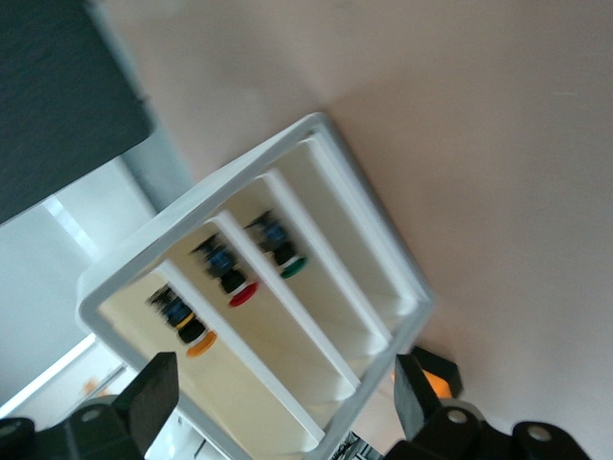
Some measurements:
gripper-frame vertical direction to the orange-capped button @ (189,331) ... down
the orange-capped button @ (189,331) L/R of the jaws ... left
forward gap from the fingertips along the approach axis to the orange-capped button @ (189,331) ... 0.21m
